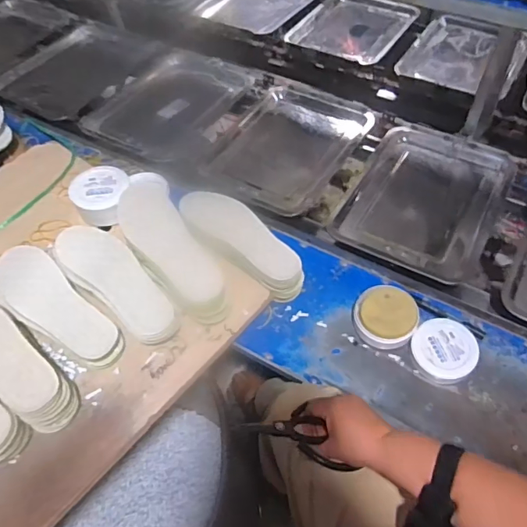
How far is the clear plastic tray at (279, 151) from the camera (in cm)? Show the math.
Endpoints: (331, 96), (252, 205)
Real size ≈ 29.0 cm
Apparent size = √((331 − 252)² + (205 − 96)²) = 135 px
Focal length ≈ 460 px
Distance from the camera = focal length × real size ÷ apparent size = 460 × 29.0 ÷ 135 = 98.8 cm
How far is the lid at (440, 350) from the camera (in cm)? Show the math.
Endpoints: (410, 350), (479, 350)
Real size ≈ 11.0 cm
Apparent size = 479 − 410 = 69 px
Distance from the camera = focal length × real size ÷ apparent size = 460 × 11.0 ÷ 69 = 73.3 cm
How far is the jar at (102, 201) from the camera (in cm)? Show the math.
Endpoints: (99, 165), (99, 228)
Real size ≈ 11.2 cm
Apparent size = 228 − 165 = 63 px
Distance from the camera = focal length × real size ÷ apparent size = 460 × 11.2 ÷ 63 = 81.8 cm
